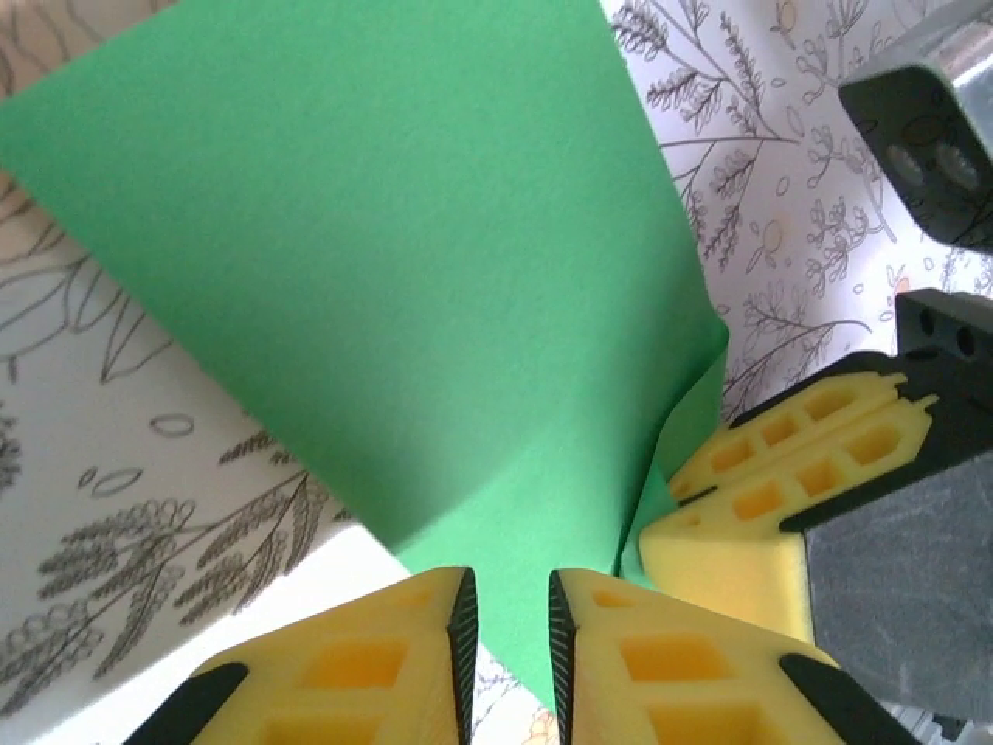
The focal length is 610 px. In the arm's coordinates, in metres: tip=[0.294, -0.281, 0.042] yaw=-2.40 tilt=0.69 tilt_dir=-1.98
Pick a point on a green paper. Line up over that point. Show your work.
Green paper: at (401, 218)
Going straight down, the gripper lands at: (432, 537)
Offset right in the picture ≈ -0.004 m
Offset up in the picture ≈ 0.058 m
Picture right, in the arm's axes = (cos(yaw), sin(yaw)) = (cos(-2.40), sin(-2.40)) = (-0.737, -0.675)
Picture up, in the arm's axes = (-sin(yaw), cos(yaw)) = (0.675, -0.737)
Move = offset right × picture right + offset up × picture up = -0.004 × (-0.737, -0.675) + 0.058 × (0.675, -0.737) = (0.042, -0.040) m
Goal = tip + move = (0.294, -0.281) + (0.042, -0.040) = (0.336, -0.321) m
Distance to move = √(0.042² + (-0.040)²) = 0.058 m
Already lined up (within 0.02 m)? 0.058 ≥ 0.02, so no
